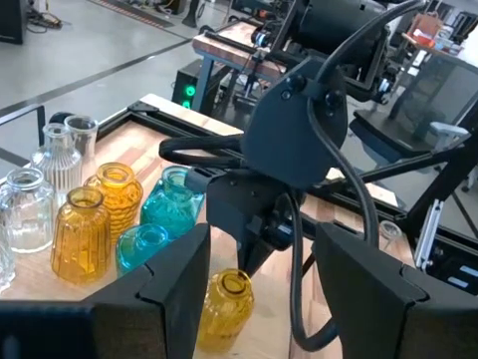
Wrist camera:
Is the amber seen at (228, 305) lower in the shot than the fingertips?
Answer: yes
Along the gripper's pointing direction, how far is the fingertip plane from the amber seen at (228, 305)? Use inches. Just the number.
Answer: 5.7
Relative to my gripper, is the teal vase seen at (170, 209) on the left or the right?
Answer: left
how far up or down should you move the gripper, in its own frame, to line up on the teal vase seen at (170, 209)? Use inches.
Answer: 4.1 down
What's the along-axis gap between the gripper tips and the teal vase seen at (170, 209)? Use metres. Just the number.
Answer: 0.249
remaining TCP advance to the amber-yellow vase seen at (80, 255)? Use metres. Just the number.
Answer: 0.208
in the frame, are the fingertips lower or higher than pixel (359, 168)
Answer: lower
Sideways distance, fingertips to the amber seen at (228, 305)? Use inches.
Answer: 0.8 to the left
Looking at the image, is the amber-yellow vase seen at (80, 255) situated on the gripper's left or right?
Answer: left
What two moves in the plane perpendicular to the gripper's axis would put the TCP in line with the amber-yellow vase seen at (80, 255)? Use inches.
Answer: 7.3 to the left and 5.6 down
